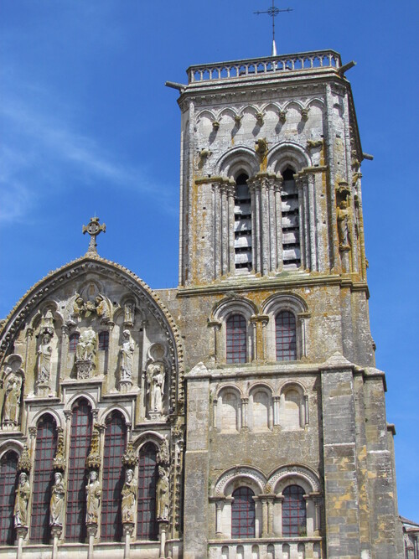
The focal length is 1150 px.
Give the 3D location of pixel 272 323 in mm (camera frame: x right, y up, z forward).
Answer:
(1908, -1339, 34562)

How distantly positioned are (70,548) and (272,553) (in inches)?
232

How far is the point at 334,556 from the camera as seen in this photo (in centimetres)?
3027

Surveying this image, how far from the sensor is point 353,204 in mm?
37531

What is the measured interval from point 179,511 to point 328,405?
5.14 meters

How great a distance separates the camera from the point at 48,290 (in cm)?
3653

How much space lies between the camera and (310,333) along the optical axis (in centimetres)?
3384

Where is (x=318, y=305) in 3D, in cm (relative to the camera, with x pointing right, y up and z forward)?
(326, -78, 3422)

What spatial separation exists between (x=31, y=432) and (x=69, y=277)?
16.9 ft

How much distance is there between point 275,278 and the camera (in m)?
35.2

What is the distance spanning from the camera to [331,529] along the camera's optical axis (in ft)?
100

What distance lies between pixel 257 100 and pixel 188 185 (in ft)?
12.5

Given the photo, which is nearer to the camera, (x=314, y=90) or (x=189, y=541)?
(x=189, y=541)

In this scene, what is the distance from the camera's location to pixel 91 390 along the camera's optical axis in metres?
34.7

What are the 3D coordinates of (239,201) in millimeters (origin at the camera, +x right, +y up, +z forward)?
(970, 2541, 37375)

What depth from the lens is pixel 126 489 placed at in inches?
1294

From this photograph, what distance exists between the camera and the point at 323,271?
3503 centimetres

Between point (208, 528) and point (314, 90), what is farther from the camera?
point (314, 90)

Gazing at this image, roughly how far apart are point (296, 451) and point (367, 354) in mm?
3738

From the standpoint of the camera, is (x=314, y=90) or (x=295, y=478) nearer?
(x=295, y=478)

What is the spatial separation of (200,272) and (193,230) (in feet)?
4.94
